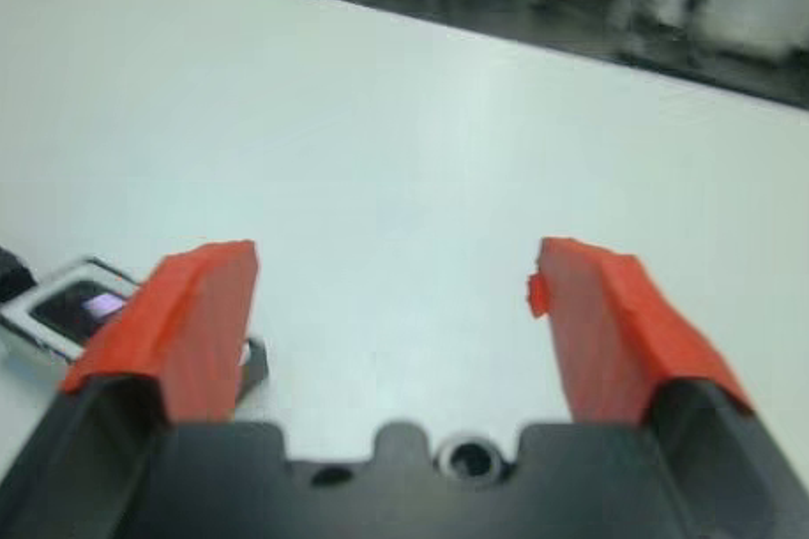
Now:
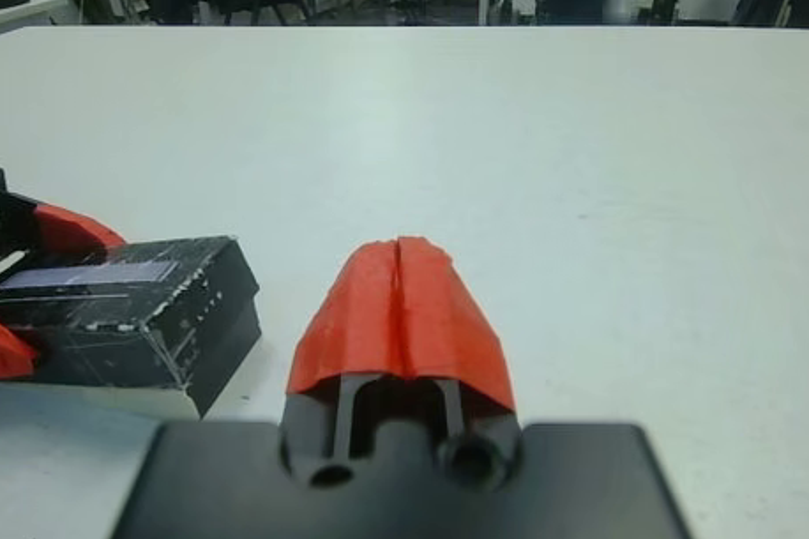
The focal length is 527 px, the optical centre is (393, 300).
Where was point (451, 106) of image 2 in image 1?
[545, 160]
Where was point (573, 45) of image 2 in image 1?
[698, 109]
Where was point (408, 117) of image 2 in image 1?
[499, 162]
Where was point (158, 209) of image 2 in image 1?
[230, 213]
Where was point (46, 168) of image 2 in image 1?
[143, 135]
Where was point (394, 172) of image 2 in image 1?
[465, 230]
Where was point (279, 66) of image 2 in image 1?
[389, 64]
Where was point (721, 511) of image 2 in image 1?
out of view
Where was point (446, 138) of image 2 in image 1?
[528, 200]
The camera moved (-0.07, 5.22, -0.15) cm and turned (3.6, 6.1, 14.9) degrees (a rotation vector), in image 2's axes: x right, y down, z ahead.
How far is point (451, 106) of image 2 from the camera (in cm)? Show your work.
Match in image 1: (545, 160)
Lens distortion: small
With the camera's turn undone = (545, 160) rotated by (-3.6, -6.1, -14.9) degrees = (449, 171)
Disparity in y = 171 − 106 = 65 px
Pixels from centre = 171 − 300 = -129 px
Depth = (focal length × move down − pixels from centre × move ahead) / disparity = (527 × 5.22 − (-129) × (-0.15)) / 65 = (2750.94 − 19.35) / 65 = 2731.59 / 65 = 42.0 cm
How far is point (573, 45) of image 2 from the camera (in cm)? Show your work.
Match in image 1: (698, 109)
Lens distortion: small
With the camera's turn undone = (698, 109) rotated by (-3.6, -6.1, -14.9) degrees = (572, 94)
Disparity in y = 94 − 45 = 49 px
Pixels from centre = 94 − 300 = -206 px
Depth = (focal length × move down − pixels from centre × move ahead) / disparity = (527 × 5.22 − (-206) × (-0.15)) / 49 = (2750.94 − 30.9) / 49 = 2720.04 / 49 = 55.5 cm
